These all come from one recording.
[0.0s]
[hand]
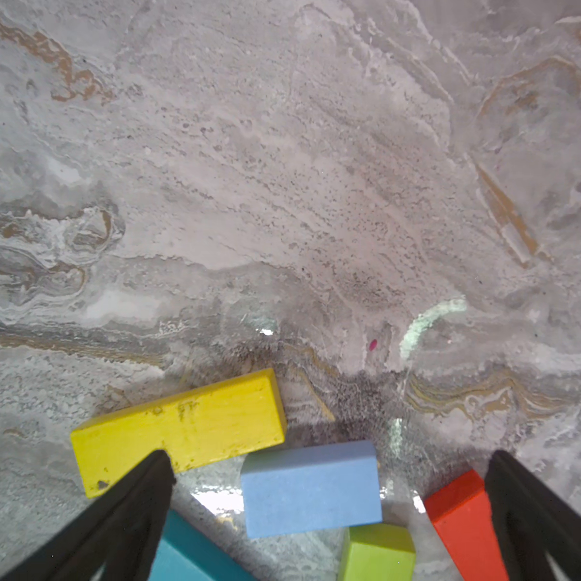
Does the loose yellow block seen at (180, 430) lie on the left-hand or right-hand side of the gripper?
Left
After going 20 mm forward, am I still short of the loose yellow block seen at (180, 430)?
Yes
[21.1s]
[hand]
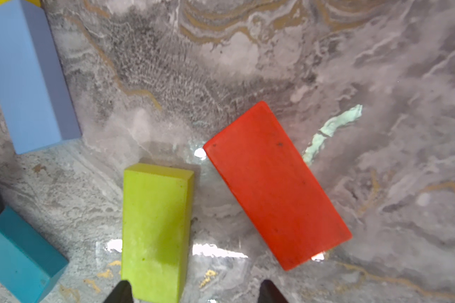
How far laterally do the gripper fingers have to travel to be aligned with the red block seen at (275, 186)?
Right 32 mm
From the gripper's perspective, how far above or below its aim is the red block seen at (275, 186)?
Up 37 mm
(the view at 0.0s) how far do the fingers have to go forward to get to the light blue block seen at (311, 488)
28 mm
